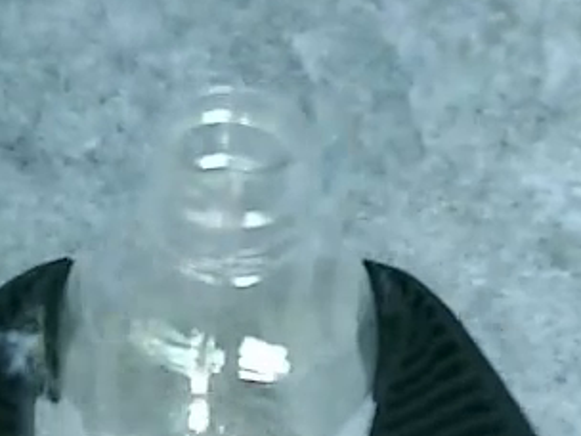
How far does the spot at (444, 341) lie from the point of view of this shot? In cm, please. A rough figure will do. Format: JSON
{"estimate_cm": 11}
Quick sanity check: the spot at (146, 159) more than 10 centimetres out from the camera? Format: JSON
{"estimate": true}
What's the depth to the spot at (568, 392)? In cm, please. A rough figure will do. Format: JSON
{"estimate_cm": 15}
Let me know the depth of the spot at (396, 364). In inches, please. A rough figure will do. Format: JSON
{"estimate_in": 4}
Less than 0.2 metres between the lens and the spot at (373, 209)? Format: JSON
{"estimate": true}
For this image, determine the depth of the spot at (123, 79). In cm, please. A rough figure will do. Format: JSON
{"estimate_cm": 12}
